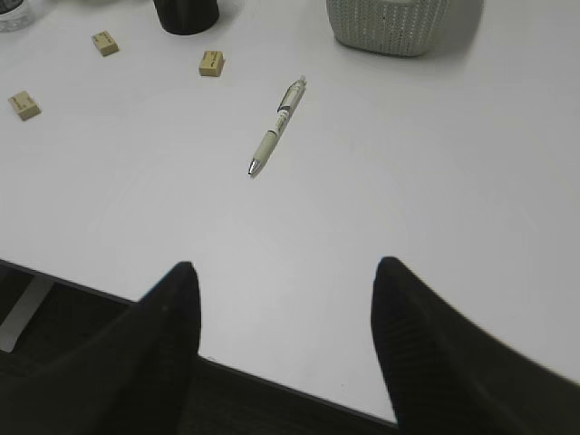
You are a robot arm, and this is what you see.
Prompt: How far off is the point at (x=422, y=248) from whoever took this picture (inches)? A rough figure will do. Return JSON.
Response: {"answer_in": 14}

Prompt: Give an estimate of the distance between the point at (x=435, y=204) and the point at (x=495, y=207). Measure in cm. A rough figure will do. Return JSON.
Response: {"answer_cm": 5}

